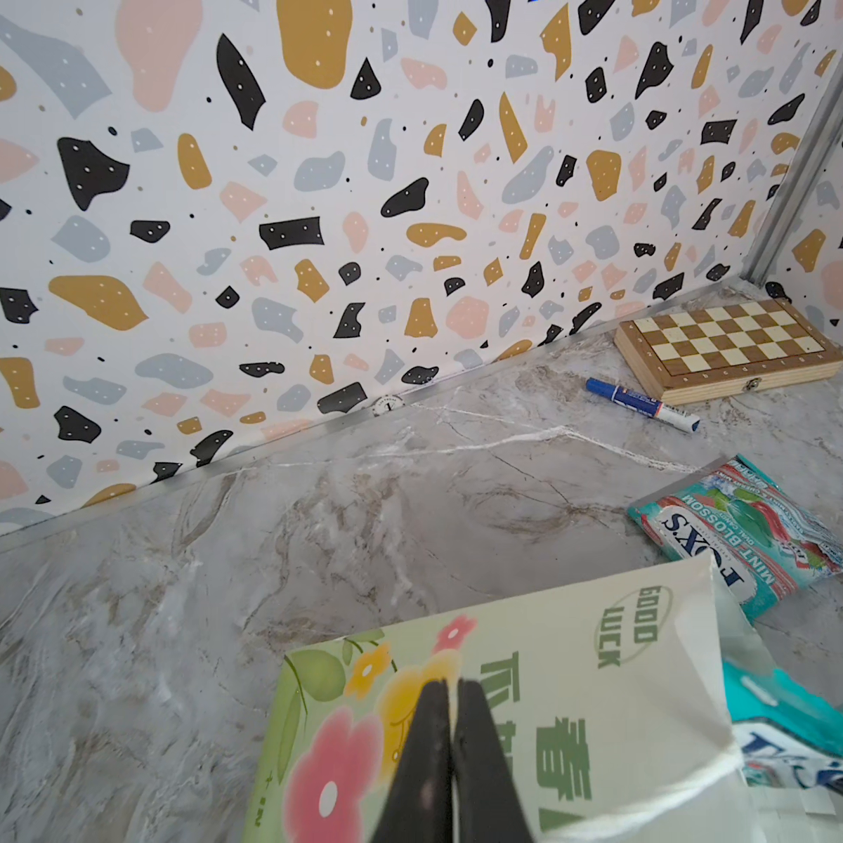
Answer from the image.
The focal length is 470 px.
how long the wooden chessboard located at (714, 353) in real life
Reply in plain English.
At its longest, the wooden chessboard located at (714, 353) measures roughly 24.8 cm.
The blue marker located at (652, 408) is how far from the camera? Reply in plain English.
The z-distance from the camera to the blue marker located at (652, 408) is 53.6 cm.
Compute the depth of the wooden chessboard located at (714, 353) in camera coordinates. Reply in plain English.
The z-distance from the camera to the wooden chessboard located at (714, 353) is 57.2 cm.
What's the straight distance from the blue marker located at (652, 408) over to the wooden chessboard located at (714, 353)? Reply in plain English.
The estimated distance from the wooden chessboard located at (714, 353) to the blue marker located at (652, 408) is 11.6 cm.
